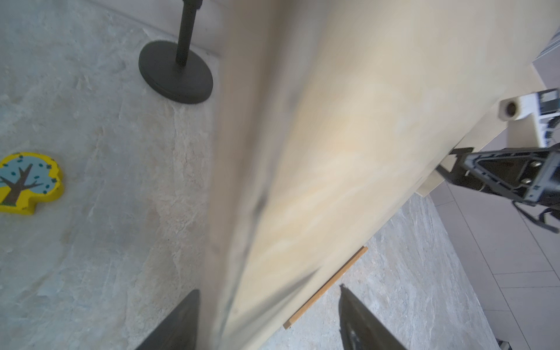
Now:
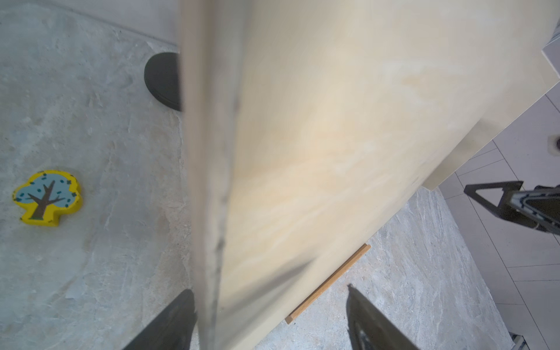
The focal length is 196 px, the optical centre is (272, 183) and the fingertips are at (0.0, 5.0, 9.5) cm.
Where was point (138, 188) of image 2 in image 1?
[127, 178]
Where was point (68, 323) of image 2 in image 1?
[39, 324]
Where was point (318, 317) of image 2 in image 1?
[314, 321]
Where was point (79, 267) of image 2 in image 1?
[56, 261]
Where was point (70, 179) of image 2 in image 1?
[50, 163]
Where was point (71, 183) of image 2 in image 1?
[52, 168]
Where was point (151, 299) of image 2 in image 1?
[137, 299]
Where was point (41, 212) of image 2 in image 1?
[14, 198]
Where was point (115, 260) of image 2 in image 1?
[98, 255]
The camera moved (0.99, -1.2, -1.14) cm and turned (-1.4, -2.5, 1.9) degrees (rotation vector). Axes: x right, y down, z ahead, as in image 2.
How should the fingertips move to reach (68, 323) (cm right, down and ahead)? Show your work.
In image 1: (39, 324)
Lens distortion: small
Without the rotation = (39, 324) rotated by (1.4, 2.5, -1.9) degrees = (67, 317)
Disparity in y = 317 - 323 = -6 px, too small to triangulate
Depth by eye ≈ 18.4 cm
Right of the camera ≈ -19.2 cm
Down from the camera ≈ 12.4 cm
Offset = (right, down, depth) - fingertips = (-19.2, 12.4, 18.4) - (0.0, 5.0, 9.5) = (-19.2, 7.4, 8.9) cm
Between the fingers? no
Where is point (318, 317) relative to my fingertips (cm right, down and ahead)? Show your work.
In image 1: (314, 321)
Lens distortion: small
Without the rotation = (314, 321) rotated by (1.4, 2.5, -1.9) degrees = (327, 314)
Disparity in x = 327 - 318 = 9 px, too small to triangulate
Depth by eye ≈ 30.2 cm
Right of the camera ≈ 7.2 cm
Down from the camera ≈ 19.3 cm
Offset = (right, down, depth) - fingertips = (7.2, 19.3, 30.2) - (0.0, 5.0, 9.5) = (7.2, 14.3, 20.7) cm
Between the fingers? no
